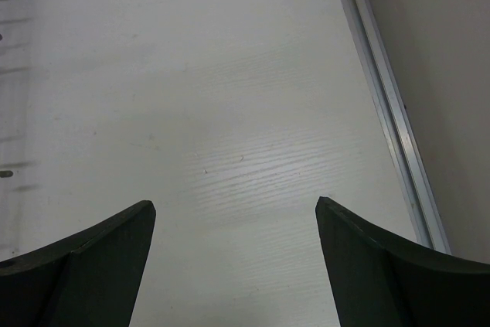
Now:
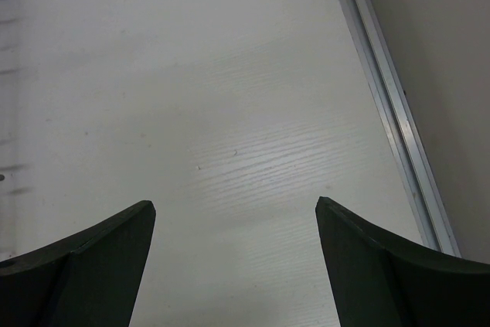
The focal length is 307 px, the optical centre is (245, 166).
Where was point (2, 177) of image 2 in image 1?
[11, 173]
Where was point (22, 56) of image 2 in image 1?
[33, 55]
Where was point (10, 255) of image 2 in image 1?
[13, 252]
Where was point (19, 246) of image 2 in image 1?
[22, 243]
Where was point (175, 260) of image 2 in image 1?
[179, 261]
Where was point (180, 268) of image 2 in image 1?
[184, 270]
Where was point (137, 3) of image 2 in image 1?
[150, 9]
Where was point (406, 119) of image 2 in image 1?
[406, 132]
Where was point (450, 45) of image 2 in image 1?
[451, 64]
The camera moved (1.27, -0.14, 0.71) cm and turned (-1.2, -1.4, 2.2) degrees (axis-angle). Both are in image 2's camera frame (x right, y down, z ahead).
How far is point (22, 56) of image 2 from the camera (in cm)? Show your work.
Match in image 1: (33, 55)
Lens distortion: small
With the camera's turn undone = (33, 55) rotated by (1.2, 1.4, -2.2) degrees = (38, 58)
Shift in x = 38 - 22 = 16 px
Pixels from centre = 38 - 245 = -207 px
Depth = (focal length * move right - pixels from centre * move ahead) / shift = (307 * 1.27 - (-207) * 0.71) / 16 = (389.89 - (-146.97)) / 16 = 536.86 / 16 = 33.6 cm
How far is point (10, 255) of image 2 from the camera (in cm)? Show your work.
Match in image 1: (13, 252)
Lens distortion: small
With the camera's turn undone = (13, 252) rotated by (1.2, 1.4, -2.2) degrees = (29, 252)
Shift in x = 29 - 10 = 19 px
Pixels from centre = 29 - 245 = -216 px
Depth = (focal length * move right - pixels from centre * move ahead) / shift = (307 * 1.27 - (-216) * 0.71) / 19 = (389.89 - (-153.36)) / 19 = 543.25 / 19 = 28.6 cm
